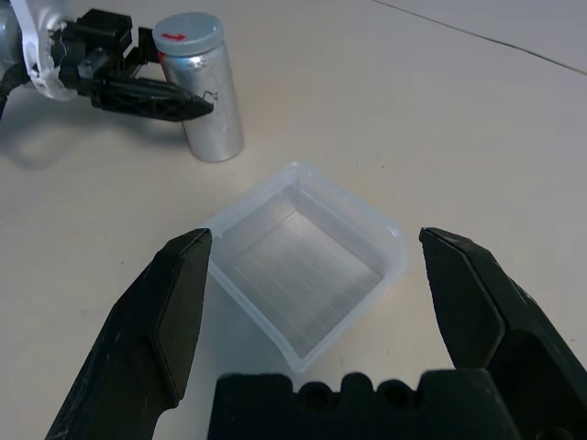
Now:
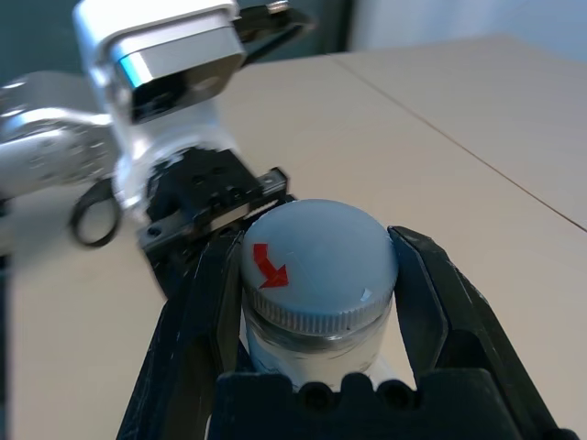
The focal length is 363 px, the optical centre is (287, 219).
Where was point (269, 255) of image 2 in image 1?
moved
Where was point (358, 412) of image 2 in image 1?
on the gripper
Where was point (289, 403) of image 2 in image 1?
on the gripper
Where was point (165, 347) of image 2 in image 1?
on the gripper
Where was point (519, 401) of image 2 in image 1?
on the gripper
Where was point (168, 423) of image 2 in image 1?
on the gripper
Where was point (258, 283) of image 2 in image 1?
moved
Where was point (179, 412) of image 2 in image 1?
on the gripper
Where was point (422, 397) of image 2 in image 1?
on the gripper
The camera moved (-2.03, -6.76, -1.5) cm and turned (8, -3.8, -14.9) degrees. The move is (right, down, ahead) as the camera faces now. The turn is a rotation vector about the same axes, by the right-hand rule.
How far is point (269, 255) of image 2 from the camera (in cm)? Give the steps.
Same point in image 1: it moved, so can't triangulate
Depth by eye ≈ 11.3 cm
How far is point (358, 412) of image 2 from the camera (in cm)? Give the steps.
Same point in image 1: it moves with the camera, so can't triangulate
Depth by eye ≈ 5.8 cm
